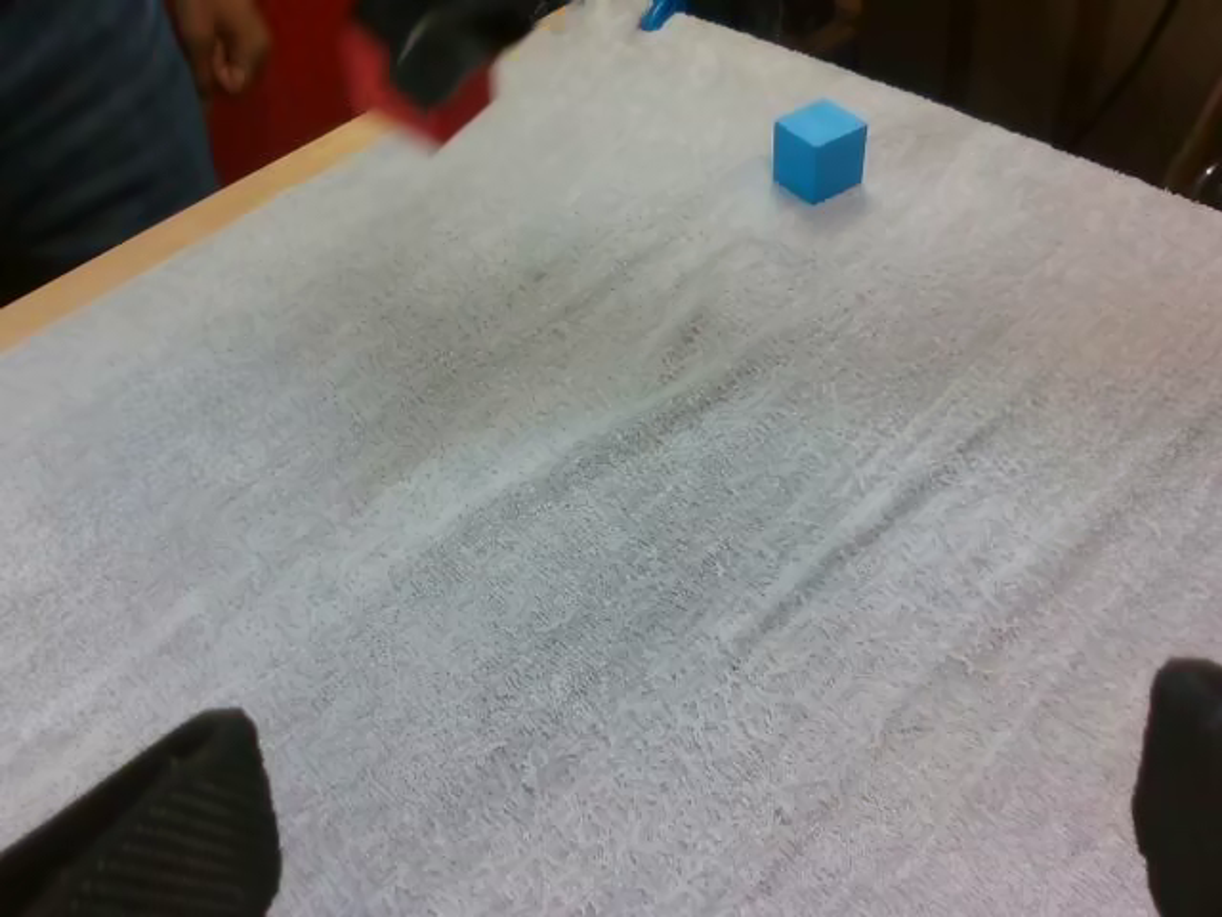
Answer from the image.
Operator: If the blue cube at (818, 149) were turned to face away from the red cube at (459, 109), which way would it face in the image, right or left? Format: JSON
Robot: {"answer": "right"}
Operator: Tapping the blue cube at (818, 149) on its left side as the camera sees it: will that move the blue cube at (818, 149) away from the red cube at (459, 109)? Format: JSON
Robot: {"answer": "yes"}
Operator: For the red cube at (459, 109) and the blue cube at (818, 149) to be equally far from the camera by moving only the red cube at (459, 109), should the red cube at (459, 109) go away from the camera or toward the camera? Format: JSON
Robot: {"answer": "away from the camera"}
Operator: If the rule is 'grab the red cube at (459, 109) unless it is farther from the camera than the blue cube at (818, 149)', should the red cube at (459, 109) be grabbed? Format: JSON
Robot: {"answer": "yes"}
